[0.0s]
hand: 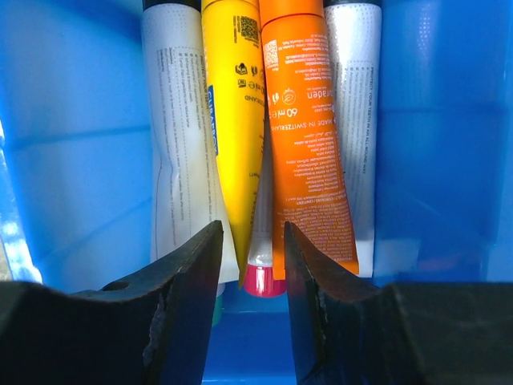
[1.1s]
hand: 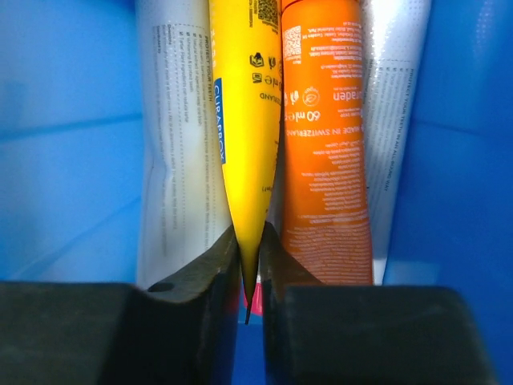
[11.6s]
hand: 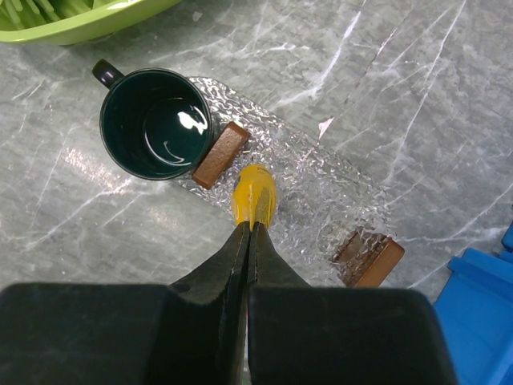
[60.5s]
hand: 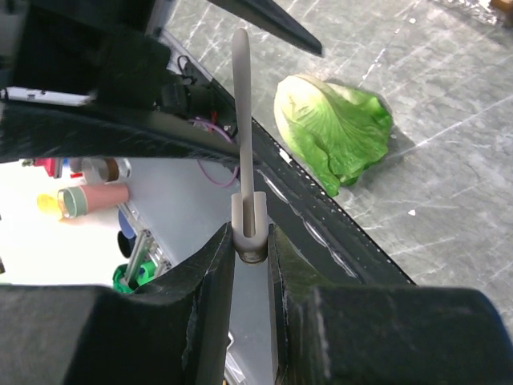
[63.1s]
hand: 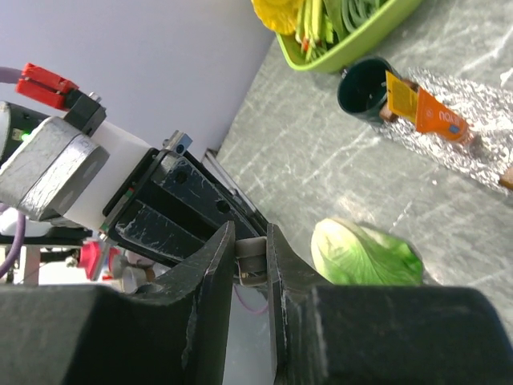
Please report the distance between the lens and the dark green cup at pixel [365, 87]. about 51.5 cm
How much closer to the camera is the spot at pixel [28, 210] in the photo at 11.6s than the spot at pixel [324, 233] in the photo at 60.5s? 18.1 cm
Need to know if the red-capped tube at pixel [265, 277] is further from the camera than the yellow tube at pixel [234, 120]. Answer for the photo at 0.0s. yes
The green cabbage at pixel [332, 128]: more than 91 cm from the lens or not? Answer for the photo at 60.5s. no
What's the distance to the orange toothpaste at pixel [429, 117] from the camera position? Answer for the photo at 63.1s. about 33.5 cm
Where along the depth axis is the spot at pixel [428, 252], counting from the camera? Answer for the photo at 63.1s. about 44.7 cm
